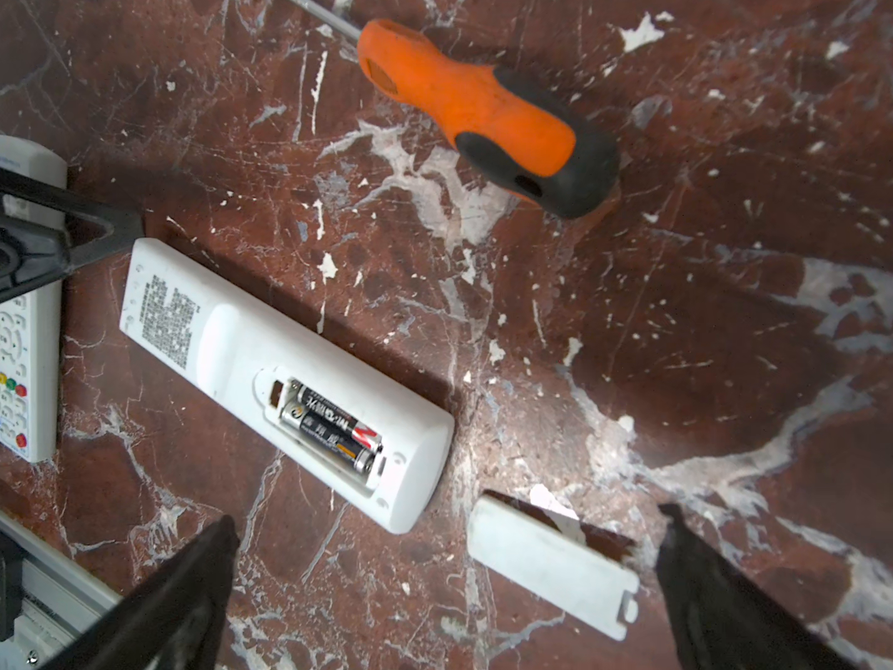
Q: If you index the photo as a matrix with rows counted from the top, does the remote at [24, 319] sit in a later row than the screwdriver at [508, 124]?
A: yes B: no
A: A
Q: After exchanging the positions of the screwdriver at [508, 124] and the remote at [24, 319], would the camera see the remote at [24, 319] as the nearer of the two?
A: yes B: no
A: A
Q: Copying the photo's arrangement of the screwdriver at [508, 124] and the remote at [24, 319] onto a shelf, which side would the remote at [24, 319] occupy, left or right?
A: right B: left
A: B
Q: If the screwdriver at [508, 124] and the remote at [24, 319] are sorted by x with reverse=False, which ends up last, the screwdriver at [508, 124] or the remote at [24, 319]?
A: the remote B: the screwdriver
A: B
